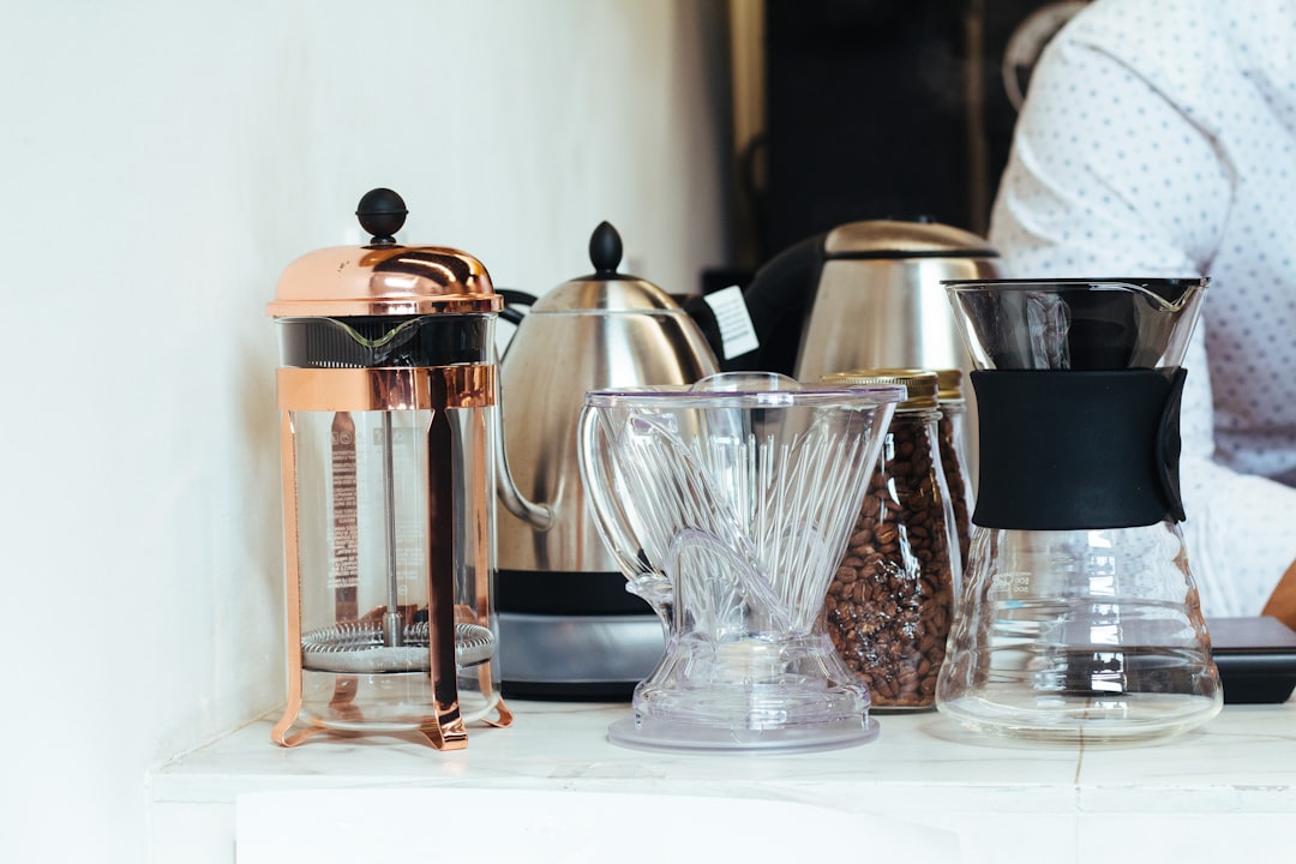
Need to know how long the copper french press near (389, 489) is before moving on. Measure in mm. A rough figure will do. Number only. 251
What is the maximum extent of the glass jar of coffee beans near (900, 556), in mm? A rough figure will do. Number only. 164
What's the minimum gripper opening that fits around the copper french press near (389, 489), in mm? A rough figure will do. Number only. 98
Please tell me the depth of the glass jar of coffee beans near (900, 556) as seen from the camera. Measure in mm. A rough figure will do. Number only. 1074
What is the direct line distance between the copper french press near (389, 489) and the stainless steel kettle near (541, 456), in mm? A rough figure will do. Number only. 135
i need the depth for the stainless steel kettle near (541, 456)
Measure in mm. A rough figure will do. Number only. 1159
